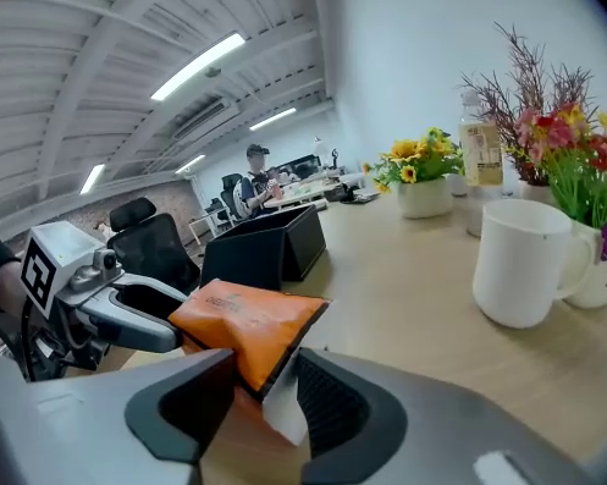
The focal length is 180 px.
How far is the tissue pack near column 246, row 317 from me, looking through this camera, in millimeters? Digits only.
103

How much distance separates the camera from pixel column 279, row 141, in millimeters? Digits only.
4574

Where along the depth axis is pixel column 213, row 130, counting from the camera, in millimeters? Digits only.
3644

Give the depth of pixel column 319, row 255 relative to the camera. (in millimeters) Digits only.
360

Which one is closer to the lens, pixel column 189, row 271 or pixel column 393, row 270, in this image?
pixel column 393, row 270

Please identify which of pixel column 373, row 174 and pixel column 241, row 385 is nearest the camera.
pixel column 241, row 385

